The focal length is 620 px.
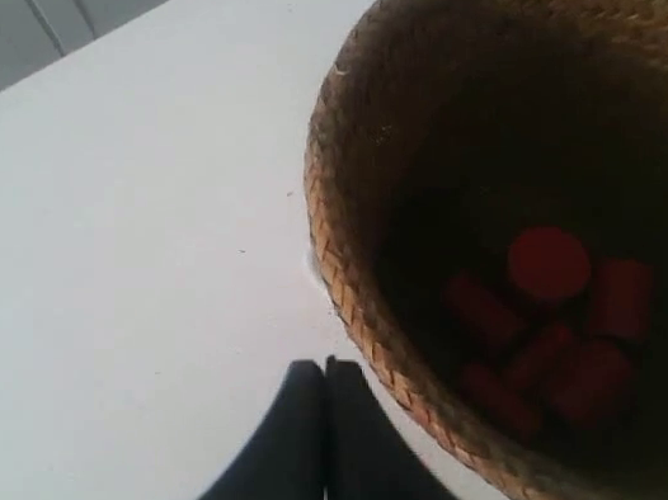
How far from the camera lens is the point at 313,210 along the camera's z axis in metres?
0.230

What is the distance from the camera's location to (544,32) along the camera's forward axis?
1.081 ft

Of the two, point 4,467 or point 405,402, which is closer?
point 405,402

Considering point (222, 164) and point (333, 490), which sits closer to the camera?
point (333, 490)

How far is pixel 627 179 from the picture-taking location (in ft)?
1.343

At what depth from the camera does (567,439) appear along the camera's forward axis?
379 millimetres

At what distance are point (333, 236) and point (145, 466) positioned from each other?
0.946 ft

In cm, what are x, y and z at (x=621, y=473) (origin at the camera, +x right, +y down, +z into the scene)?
(14.7, 11.5, 33.0)

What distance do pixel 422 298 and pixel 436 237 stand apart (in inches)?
1.76

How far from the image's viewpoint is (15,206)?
53.2cm

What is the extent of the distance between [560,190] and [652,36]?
128mm

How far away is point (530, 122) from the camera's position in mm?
396

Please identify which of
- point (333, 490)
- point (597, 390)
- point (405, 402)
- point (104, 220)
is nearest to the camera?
point (333, 490)

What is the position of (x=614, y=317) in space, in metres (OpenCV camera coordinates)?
(0.172, 0.042, 0.394)

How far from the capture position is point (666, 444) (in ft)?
1.125

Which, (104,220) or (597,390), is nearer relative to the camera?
(597,390)

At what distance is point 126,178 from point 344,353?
0.811ft

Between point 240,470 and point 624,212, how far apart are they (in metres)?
0.401

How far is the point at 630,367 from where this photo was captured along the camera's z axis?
384 millimetres

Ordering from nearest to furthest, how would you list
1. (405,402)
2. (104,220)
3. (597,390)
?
(405,402) < (597,390) < (104,220)

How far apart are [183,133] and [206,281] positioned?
0.149 metres

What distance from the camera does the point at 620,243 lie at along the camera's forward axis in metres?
0.422

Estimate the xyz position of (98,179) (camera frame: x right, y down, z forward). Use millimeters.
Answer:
(-205, -61, 540)
